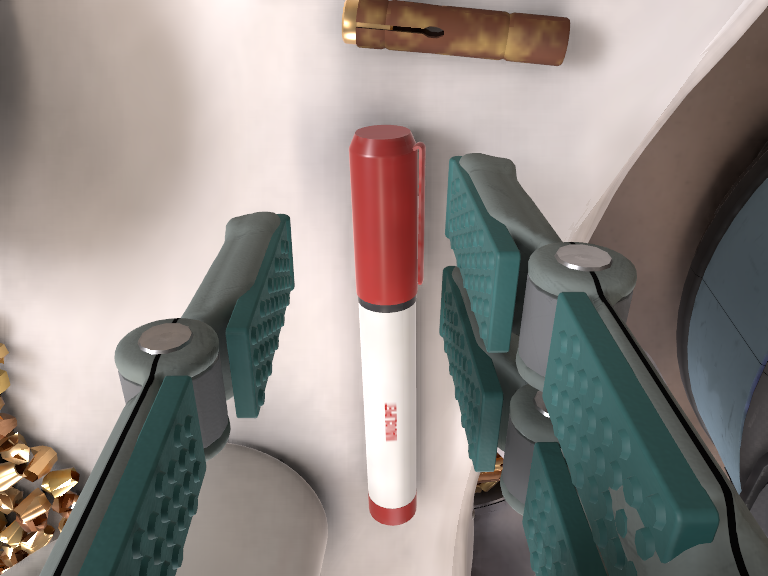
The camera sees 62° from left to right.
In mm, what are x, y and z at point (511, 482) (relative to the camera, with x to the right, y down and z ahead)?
(21, 32, 107)

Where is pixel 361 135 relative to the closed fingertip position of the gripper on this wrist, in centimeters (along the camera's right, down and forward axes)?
(-0.3, -3.9, 3.4)

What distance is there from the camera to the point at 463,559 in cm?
25.7

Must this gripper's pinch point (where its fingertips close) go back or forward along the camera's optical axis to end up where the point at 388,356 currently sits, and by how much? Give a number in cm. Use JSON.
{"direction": "forward", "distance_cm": 5.9}

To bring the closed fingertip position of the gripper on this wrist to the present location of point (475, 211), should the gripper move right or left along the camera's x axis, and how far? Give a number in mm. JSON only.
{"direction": "right", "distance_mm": 19}

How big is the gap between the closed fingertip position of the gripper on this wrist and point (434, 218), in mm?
62

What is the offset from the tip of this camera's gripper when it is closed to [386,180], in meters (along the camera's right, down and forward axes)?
(0.004, -0.027, 0.033)

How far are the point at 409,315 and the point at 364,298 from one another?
14mm

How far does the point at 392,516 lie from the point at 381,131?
131 millimetres

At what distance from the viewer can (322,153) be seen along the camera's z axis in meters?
0.18

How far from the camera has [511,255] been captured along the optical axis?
95 mm

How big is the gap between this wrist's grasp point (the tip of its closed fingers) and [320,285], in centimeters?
7.3

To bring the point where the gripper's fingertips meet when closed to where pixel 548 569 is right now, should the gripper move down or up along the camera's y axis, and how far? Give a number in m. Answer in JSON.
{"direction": "down", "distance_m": 0.039}

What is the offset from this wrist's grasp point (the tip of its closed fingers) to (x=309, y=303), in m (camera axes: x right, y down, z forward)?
(-0.021, 0.005, 0.074)

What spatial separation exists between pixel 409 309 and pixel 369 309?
1.2 cm

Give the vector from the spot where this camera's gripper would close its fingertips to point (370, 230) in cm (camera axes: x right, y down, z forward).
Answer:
(0.0, -1.5, 4.1)

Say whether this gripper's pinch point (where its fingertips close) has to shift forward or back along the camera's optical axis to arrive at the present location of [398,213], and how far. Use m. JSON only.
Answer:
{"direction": "forward", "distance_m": 0.038}

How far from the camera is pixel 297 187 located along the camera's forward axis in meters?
0.19

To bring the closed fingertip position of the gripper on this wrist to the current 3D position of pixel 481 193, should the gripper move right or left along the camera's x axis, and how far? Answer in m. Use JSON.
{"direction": "right", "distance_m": 0.021}

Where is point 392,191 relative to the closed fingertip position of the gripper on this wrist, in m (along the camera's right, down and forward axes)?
(0.005, -0.025, 0.035)
